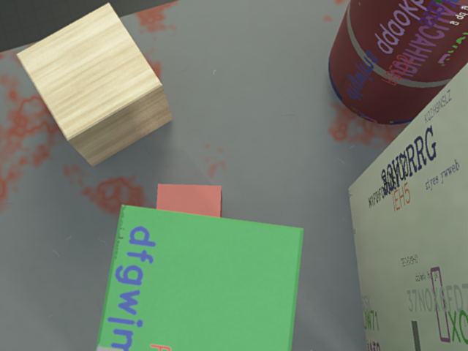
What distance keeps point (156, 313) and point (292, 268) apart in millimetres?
32

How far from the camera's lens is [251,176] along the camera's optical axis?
314 millimetres

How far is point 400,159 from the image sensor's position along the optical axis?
21.7 centimetres

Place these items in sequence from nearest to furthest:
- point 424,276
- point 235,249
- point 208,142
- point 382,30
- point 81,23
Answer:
point 235,249 < point 424,276 < point 382,30 < point 81,23 < point 208,142

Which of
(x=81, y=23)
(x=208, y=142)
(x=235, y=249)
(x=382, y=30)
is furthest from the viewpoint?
(x=208, y=142)

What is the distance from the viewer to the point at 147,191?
0.31m

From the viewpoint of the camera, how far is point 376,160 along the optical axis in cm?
25.0

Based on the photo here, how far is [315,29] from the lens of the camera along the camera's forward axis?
33.4cm

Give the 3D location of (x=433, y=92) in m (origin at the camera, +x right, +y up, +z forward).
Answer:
(0.094, 0.039, 0.270)

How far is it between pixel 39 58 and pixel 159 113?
65mm

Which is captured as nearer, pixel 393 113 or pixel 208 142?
pixel 393 113

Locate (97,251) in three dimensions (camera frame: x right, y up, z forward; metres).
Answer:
(-0.072, -0.040, 0.304)

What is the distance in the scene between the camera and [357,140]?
1.045 feet

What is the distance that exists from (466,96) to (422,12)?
0.06m

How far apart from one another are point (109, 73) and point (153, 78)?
0.02 meters

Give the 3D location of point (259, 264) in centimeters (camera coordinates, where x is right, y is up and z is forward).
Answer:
(0.6, -2.0, 12.8)

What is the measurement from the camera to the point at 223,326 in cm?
12.5

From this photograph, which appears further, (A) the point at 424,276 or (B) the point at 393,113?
(B) the point at 393,113

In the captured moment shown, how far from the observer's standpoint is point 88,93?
0.27m

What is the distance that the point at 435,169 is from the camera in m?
0.18

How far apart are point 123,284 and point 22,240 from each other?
0.20 m

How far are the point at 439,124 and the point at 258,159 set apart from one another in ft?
0.49
